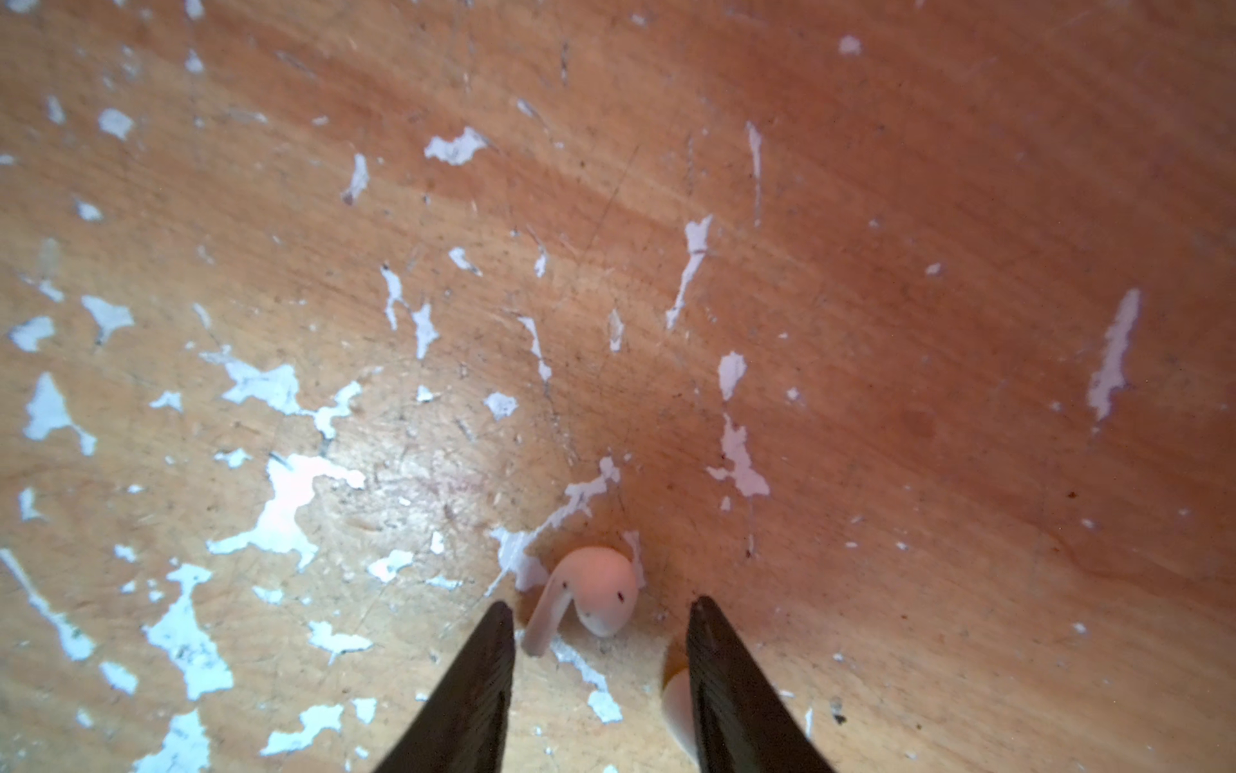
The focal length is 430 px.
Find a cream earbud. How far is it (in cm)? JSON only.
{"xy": [593, 590], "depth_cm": 9.7}
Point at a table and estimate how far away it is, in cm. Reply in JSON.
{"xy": [935, 334], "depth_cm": 9.8}
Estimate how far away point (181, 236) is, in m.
0.087
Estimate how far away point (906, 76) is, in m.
0.089
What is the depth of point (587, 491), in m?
0.100
